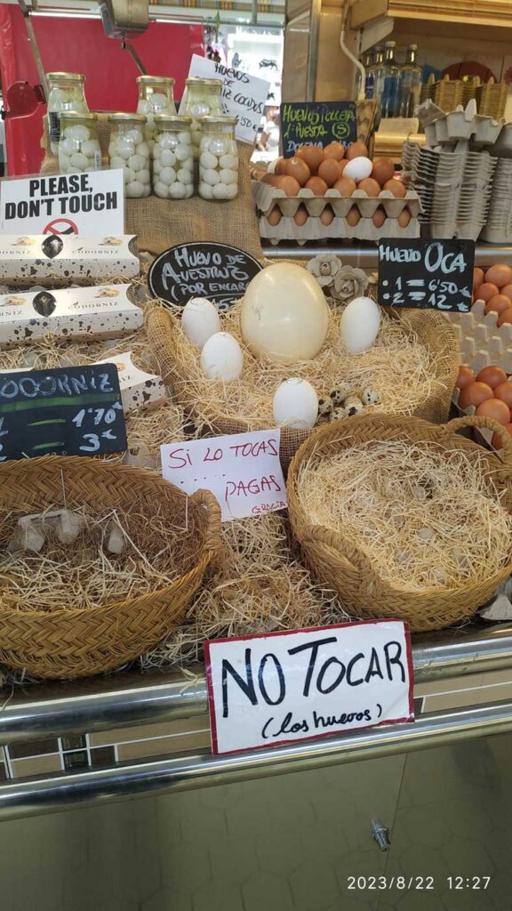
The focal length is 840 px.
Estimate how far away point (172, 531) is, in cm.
98.7
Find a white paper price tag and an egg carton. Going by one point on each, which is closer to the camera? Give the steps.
White paper price tag: pixel (308, 684), depth ≈ 86.6 cm
Egg carton: pixel (332, 200), depth ≈ 151.9 cm
Compare the depths: 86.6 < 151.9
Closer: white paper price tag
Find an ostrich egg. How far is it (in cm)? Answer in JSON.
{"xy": [284, 314], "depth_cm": 121.5}
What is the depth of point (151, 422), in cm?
111.7
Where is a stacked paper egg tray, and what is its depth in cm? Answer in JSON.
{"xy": [340, 215], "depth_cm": 153.5}
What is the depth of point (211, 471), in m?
1.028
